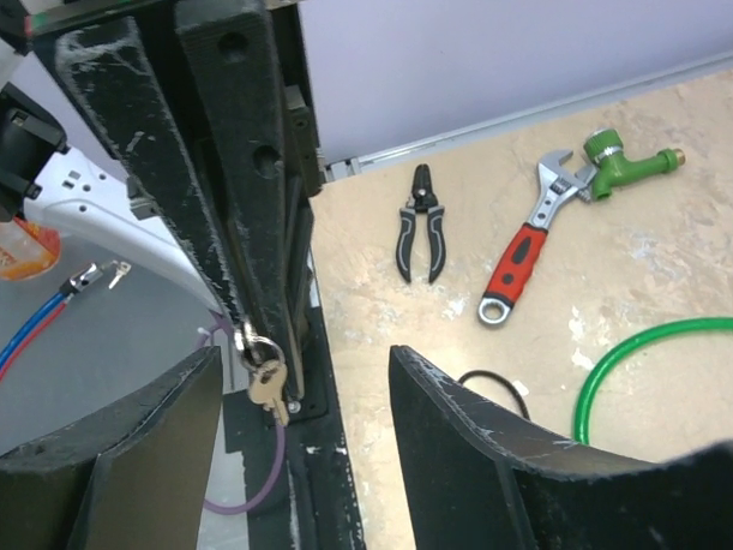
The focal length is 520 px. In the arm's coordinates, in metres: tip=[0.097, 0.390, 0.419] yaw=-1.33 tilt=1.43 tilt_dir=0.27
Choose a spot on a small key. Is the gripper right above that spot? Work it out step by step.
Small key: pixel (269, 376)
Spot straight below the gripper: (415, 547)
Gap right in the picture ~ -0.017 m
Gap up in the picture ~ 0.004 m
Picture right, in the arm's axes = (cos(yaw), sin(yaw)) = (cos(-1.33), sin(-1.33)) = (0.238, -0.971)
Picture up, in the arm's axes = (-sin(yaw), cos(yaw)) = (0.971, 0.238)
Move = gap right * picture right + gap up * picture up = -0.017 * (0.238, -0.971) + 0.004 * (0.971, 0.238) = (0.000, 0.017) m
New position = tip + move = (0.097, 0.390) + (0.000, 0.017) = (0.097, 0.407) m
Distance to move = sqrt(0.000**2 + 0.017**2) = 0.017 m
Lined up (within 0.02 m)? 0.017 < 0.02, so yes
